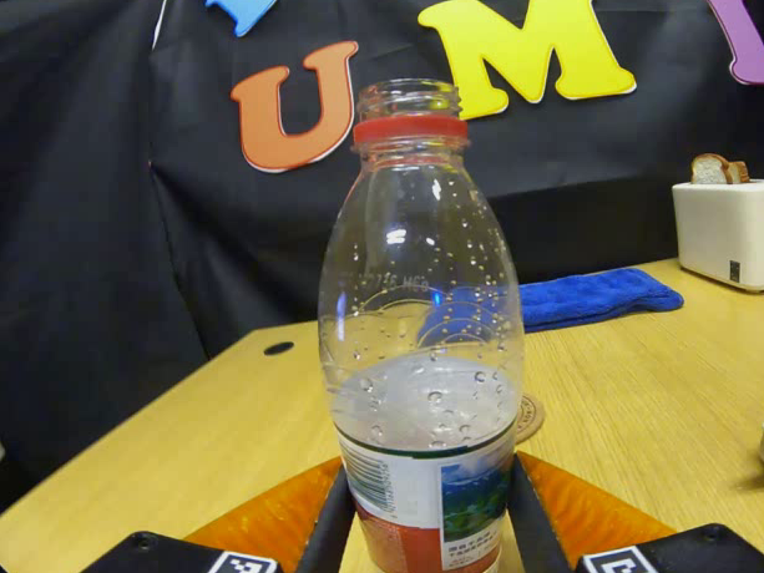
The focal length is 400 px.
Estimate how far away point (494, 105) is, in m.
0.57
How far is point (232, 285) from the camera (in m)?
0.74
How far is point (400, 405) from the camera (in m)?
0.10
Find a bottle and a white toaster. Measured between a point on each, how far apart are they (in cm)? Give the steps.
Bottle: at (418, 308), depth ≈ 9.3 cm
White toaster: at (739, 246), depth ≈ 38.8 cm
Gap across the image ≈ 39.0 cm
Depth gap = 38.8 - 9.3 = 29.5 cm
Distance = √(gap across the image² + depth gap²) = √(39.0² + 29.5²) = 48.9 cm
